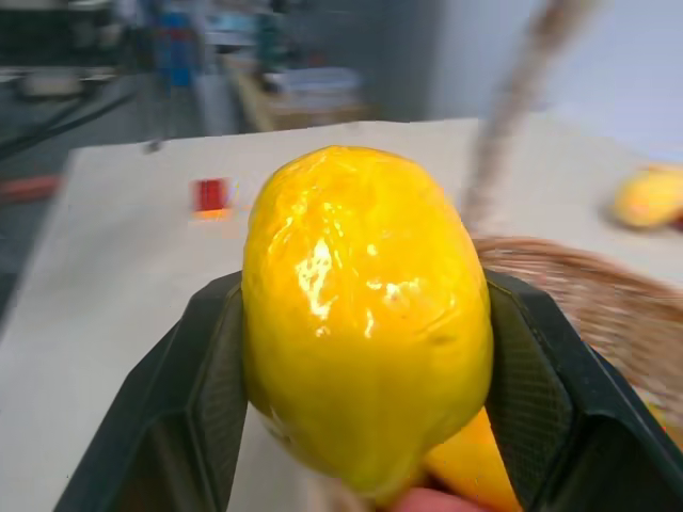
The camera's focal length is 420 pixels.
> Please report how much more distance separates the camera from point (604, 308) than from point (457, 261). (Unit: mm) A rough figure will do. Digits only.
169
> From the camera, how far is point (361, 293), in mm? A rough figure will do. Digits only.
68
> Tell me how far into the scene point (310, 412) sits, measured from the camera. (Unit: mm) A rough figure will do. Digits only.
71
> From where this photo was taken, how far away is point (443, 325), in mm? A rough figure will do. Digits only.
69
> Estimate the distance from the camera to point (345, 194). (Unit: mm) A rough figure will do. Digits only.
77
